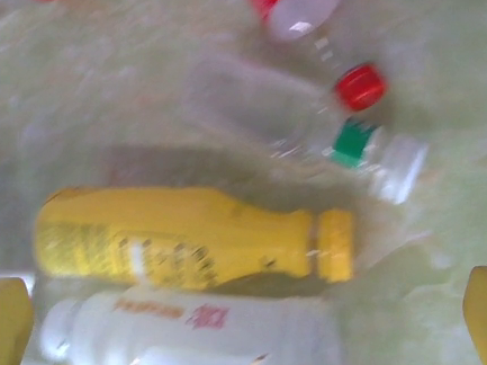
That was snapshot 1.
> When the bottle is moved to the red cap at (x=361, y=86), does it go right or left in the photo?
Right
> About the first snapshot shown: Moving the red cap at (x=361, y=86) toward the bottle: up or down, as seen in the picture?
Down
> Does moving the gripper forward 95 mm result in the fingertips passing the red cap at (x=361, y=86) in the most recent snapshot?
No
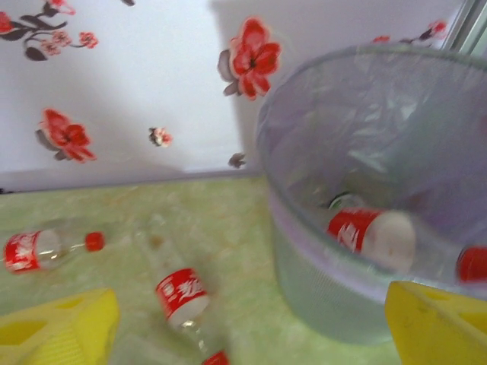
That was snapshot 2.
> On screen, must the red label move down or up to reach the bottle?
Down
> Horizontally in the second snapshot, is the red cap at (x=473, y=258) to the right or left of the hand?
Right
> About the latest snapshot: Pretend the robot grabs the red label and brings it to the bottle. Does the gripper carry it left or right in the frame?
Left
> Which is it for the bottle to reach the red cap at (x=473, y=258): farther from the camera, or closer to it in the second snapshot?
Closer
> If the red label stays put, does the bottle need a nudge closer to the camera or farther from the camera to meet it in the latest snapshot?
Closer
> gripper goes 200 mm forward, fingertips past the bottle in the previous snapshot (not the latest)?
Yes
